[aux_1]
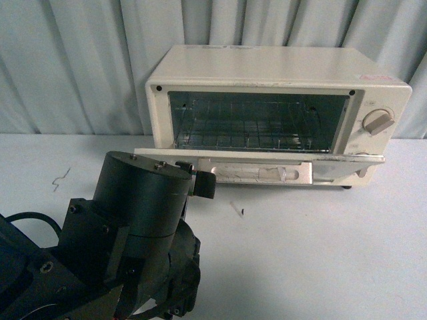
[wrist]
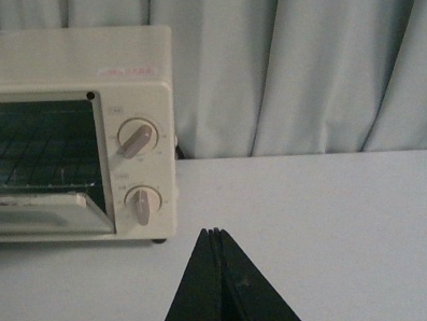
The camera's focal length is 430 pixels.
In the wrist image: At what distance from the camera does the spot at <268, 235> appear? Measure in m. 0.500 meters.
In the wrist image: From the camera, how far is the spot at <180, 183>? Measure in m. 0.576 meters.
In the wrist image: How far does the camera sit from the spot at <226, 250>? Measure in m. 0.090 meters.
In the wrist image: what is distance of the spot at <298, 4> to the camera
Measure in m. 0.494 meters.
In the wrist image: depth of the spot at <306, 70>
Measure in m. 0.550 meters.
